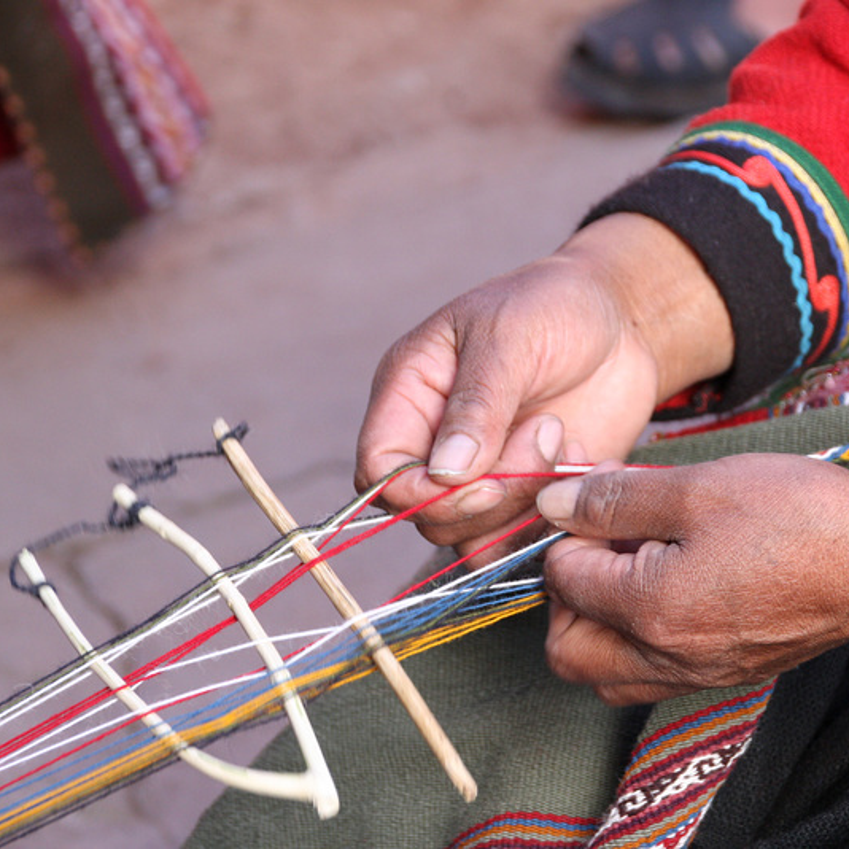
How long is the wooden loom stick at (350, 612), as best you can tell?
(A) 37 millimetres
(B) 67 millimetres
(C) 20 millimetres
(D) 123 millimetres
D
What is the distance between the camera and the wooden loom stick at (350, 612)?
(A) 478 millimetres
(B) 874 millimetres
A
